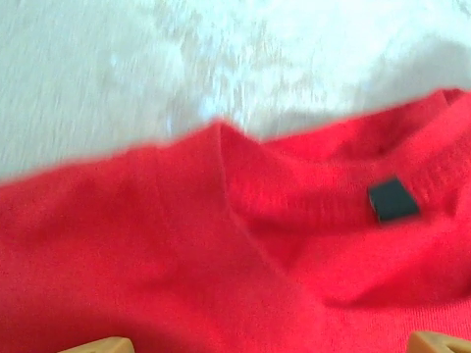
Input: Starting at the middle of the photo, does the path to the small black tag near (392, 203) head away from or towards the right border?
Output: Towards
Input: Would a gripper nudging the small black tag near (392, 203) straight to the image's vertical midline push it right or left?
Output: Left
